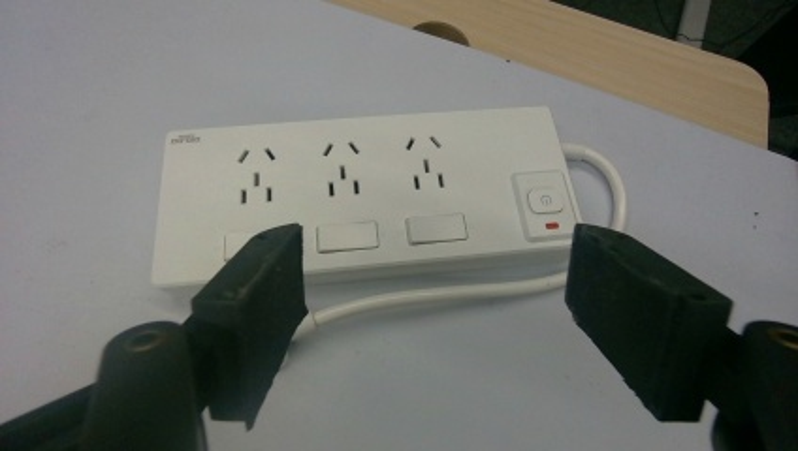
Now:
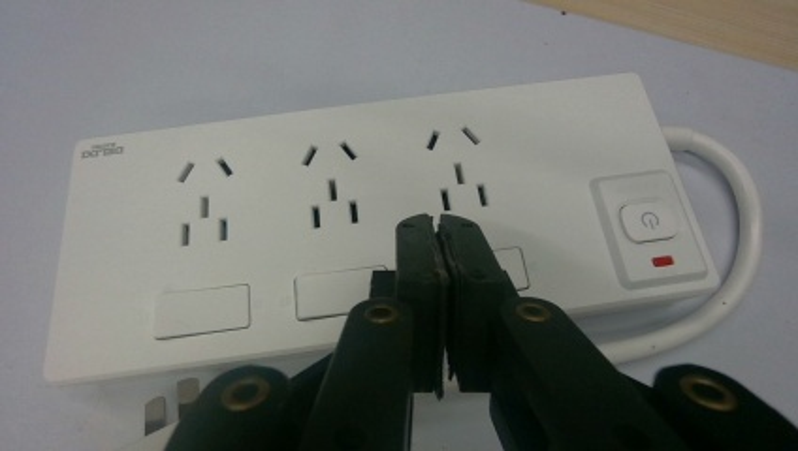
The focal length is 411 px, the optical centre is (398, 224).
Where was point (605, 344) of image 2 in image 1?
[517, 281]
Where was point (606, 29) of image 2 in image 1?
[537, 74]
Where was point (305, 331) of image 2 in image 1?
[322, 260]
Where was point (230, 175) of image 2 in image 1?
[273, 160]
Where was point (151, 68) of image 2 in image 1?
[208, 83]
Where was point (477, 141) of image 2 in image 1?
[439, 146]
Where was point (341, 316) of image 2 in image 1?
[346, 252]
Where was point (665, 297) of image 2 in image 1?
[552, 248]
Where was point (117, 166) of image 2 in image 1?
[196, 150]
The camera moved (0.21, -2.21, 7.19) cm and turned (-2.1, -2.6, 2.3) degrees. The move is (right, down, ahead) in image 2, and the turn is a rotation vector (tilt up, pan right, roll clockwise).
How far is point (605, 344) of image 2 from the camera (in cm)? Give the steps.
Match in image 1: (517, 281)
Lens distortion: small
Without the rotation = (517, 281) rotated by (2.1, 2.6, -2.3) degrees = (539, 261)
Parallax in y = 261 - 344 = -83 px
Pixels from centre = 261 - 224 = 37 px
Depth = (focal length * move down - pixels from centre * move ahead) / parallax = (411 * (-2.21) - 37 * 7.19) / (-83) = (-908.31 - 266.03) / (-83) = -1174.34 / (-83) = 14.1 cm
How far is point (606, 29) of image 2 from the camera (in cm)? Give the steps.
Match in image 1: (537, 74)
Lens distortion: small
Without the rotation = (537, 74) rotated by (2.1, 2.6, -2.3) degrees = (554, 48)
Parallax in x = 554 - 606 = -52 px
Pixels from centre = 554 - 398 = 156 px
Depth = (focal length * move right - pixels from centre * move ahead) / parallax = (411 * 0.21 - 156 * 7.19) / (-52) = (86.31 - 1121.64) / (-52) = -1035.33 / (-52) = 19.9 cm
